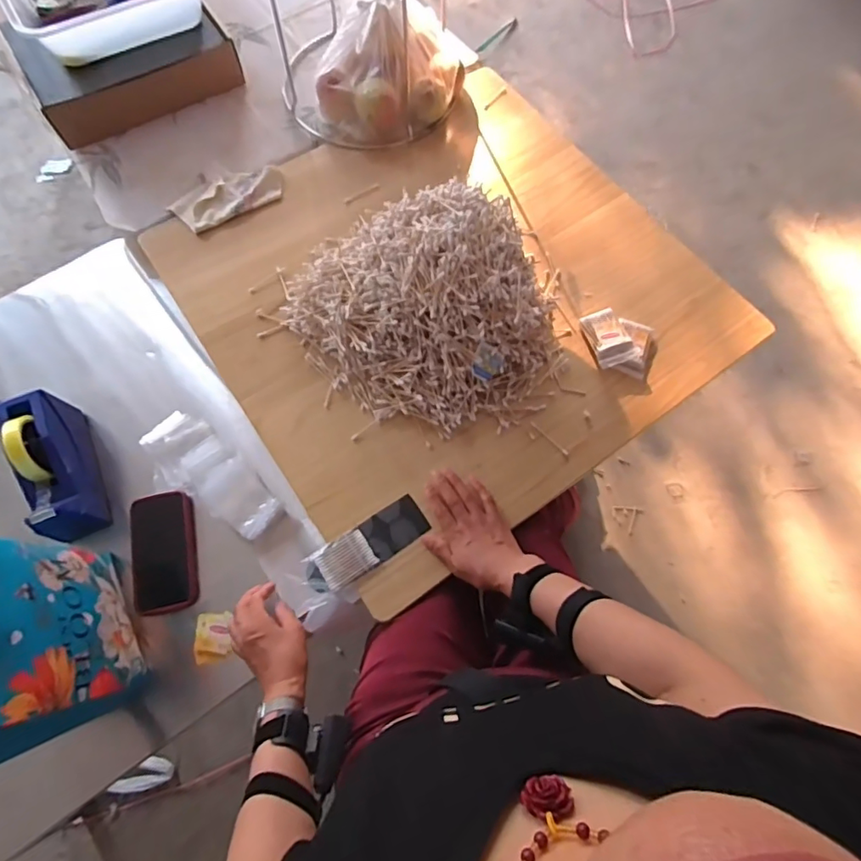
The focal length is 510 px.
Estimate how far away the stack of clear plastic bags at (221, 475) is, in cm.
78.8
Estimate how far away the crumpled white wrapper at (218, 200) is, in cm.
91.0
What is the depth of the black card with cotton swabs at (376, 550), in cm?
70.3
